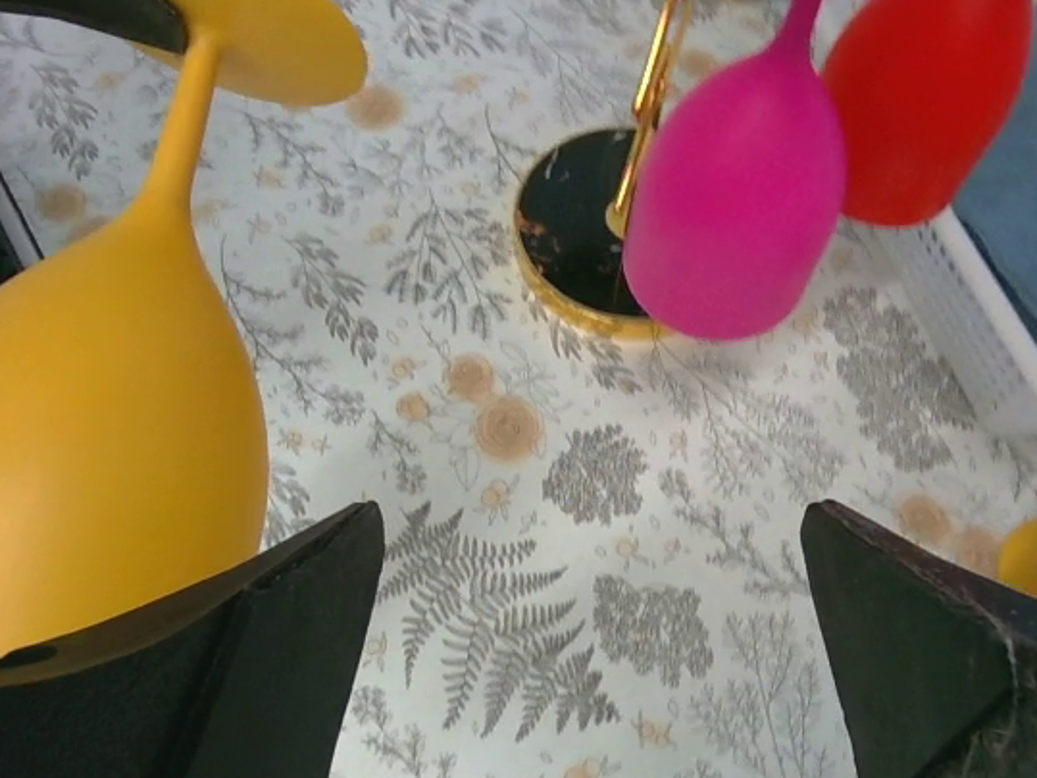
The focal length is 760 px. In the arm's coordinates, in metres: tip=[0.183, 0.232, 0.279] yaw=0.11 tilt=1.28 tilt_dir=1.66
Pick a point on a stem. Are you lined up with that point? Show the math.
Stem: pixel (170, 180)
Going straight down, the gripper lands at: (565, 658)
Offset right in the picture ≈ -0.100 m
Offset up in the picture ≈ 0.078 m
Picture right, in the arm's axes = (cos(yaw), sin(yaw)) = (cos(0.11), sin(0.11)) = (0.994, 0.110)
Picture up, in the arm's axes = (-sin(yaw), cos(yaw)) = (-0.110, 0.994)
Move = offset right · picture right + offset up · picture up = -0.100 · (0.994, 0.110) + 0.078 · (-0.110, 0.994) = (-0.108, 0.067) m
New position = tip + move = (0.183, 0.232) + (-0.108, 0.067) = (0.075, 0.299) m
Length of the move = √((-0.108)² + 0.067²) = 0.127 m
Lined up (within 0.02 m)? 0.127 ≥ 0.02, so no
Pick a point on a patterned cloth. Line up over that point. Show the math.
Patterned cloth: pixel (597, 690)
Going straight down, the gripper lands at: (565, 658)
Offset right in the picture ≈ 0.017 m
Offset up in the picture ≈ -0.016 m
Picture right, in the arm's axes = (cos(yaw), sin(yaw)) = (cos(0.11), sin(0.11)) = (0.994, 0.110)
Picture up, in the arm's axes = (-sin(yaw), cos(yaw)) = (-0.110, 0.994)
Move = offset right · picture right + offset up · picture up = 0.017 · (0.994, 0.110) + (-0.016) · (-0.110, 0.994) = (0.019, -0.014) m
New position = tip + move = (0.183, 0.232) + (0.019, -0.014) = (0.202, 0.218) m
Length of the move = √(0.019² + (-0.014)²) = 0.024 m
Already lined up (within 0.02 m)? 0.024 ≥ 0.02, so no
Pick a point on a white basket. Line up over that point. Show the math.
White basket: pixel (1020, 399)
Going straight down, the gripper lands at: (565, 658)
Offset right in the picture ≈ 0.243 m
Offset up in the picture ≈ 0.128 m
Picture right, in the arm's axes = (cos(yaw), sin(yaw)) = (cos(0.11), sin(0.11)) = (0.994, 0.110)
Picture up, in the arm's axes = (-sin(yaw), cos(yaw)) = (-0.110, 0.994)
Move = offset right · picture right + offset up · picture up = 0.243 · (0.994, 0.110) + 0.128 · (-0.110, 0.994) = (0.227, 0.154) m
New position = tip + move = (0.183, 0.232) + (0.227, 0.154) = (0.410, 0.386) m
Length of the move = √(0.227² + 0.154²) = 0.274 m
Already lined up (within 0.02 m)? 0.274 ≥ 0.02, so no
